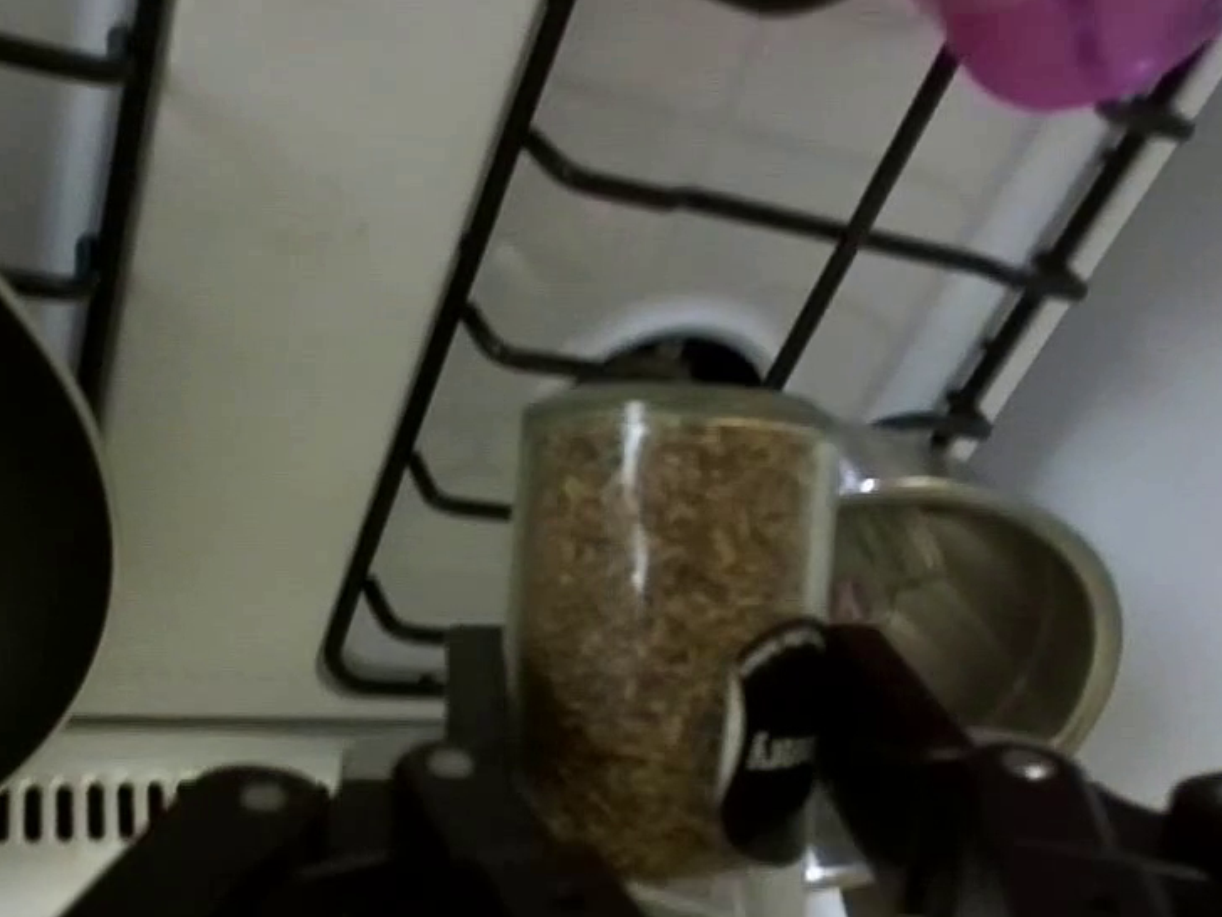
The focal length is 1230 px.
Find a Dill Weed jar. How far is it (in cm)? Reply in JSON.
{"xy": [680, 474], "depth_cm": 14.7}
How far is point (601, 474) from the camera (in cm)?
15.0
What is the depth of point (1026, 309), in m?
0.46
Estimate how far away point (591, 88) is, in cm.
36.2
